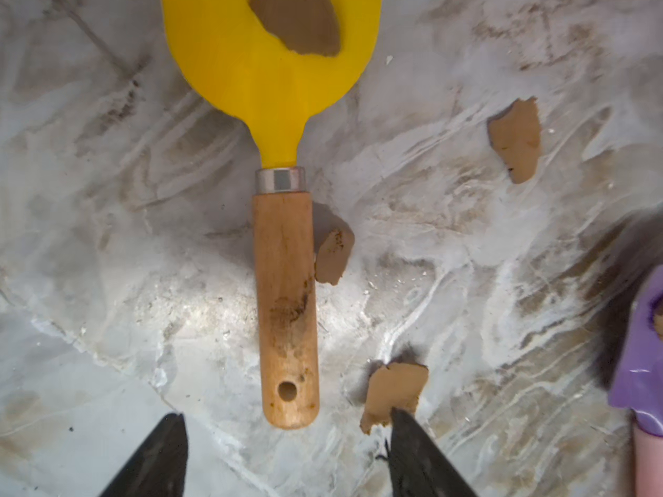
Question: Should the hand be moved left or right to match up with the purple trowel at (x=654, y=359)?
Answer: right

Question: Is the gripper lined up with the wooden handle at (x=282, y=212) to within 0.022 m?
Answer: no

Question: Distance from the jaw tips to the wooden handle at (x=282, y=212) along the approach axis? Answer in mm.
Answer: roughly 47 mm

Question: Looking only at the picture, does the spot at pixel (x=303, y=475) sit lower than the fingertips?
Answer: yes

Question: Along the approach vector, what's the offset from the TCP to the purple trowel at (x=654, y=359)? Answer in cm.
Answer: roughly 5.9 cm

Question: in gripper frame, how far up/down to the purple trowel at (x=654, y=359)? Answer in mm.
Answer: 36 mm down

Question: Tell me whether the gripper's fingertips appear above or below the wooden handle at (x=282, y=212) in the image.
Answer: below

